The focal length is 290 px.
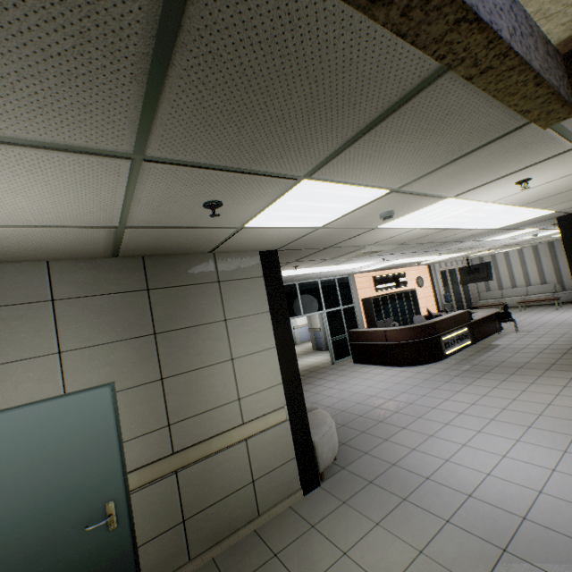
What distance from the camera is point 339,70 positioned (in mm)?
1053

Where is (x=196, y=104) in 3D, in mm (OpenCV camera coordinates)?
(-342, -692, 1089)

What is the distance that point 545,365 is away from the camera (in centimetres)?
671

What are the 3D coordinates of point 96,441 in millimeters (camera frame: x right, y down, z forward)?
(-1667, 1361, 2510)

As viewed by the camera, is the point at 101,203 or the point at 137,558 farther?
the point at 137,558

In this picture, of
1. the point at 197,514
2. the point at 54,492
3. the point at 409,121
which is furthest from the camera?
the point at 197,514

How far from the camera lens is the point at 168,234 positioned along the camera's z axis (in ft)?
8.37

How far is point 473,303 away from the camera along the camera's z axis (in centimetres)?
1800

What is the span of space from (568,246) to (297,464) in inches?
271

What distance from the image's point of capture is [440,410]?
5.43 meters

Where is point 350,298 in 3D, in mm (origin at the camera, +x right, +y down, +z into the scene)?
(2706, 541, 11945)

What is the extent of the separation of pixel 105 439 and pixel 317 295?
895cm

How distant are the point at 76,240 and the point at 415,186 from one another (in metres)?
2.85

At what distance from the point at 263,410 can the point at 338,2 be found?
3.72m

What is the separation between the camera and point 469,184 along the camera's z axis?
107 inches

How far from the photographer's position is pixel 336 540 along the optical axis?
9.73 feet

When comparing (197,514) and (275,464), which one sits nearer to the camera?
(197,514)

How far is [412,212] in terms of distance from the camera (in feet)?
11.0

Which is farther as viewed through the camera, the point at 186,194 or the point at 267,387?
the point at 267,387

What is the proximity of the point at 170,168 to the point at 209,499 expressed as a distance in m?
3.38

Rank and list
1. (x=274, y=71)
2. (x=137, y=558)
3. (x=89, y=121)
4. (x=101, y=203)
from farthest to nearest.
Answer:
(x=137, y=558), (x=101, y=203), (x=89, y=121), (x=274, y=71)

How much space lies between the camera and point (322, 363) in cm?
1134

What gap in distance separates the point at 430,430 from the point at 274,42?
5.59 meters
